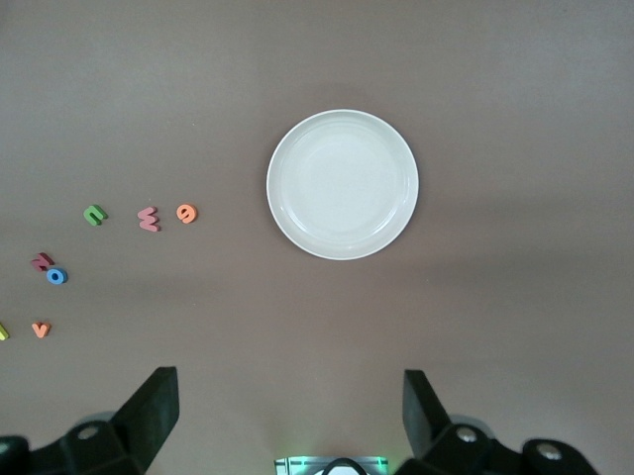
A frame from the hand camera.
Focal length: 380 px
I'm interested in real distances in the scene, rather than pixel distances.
<question>how far the spot at column 102, row 335 from the spot at column 532, row 340
Reply in plain English.</question>
<answer>Roughly 0.676 m in a straight line.</answer>
<question>What is the true 3D distance from the spot at column 516, row 239 to the spot at column 556, row 325? Reply in plain English.</question>
<answer>That's roughly 0.157 m.</answer>
<question>Which is nearest the camera out of the spot at column 454, row 195 and the spot at column 102, row 335? Reply in plain English.</question>
<answer>Should be the spot at column 454, row 195.</answer>
<question>Could you estimate how far the spot at column 516, row 239 is from the camera? Reply in plain English.</question>
<answer>It's roughly 0.541 m from the lens.</answer>
<question>Compute the depth of the spot at column 228, row 261 in camera coordinates. Reply in plain English.</question>
<answer>Depth: 0.565 m.</answer>
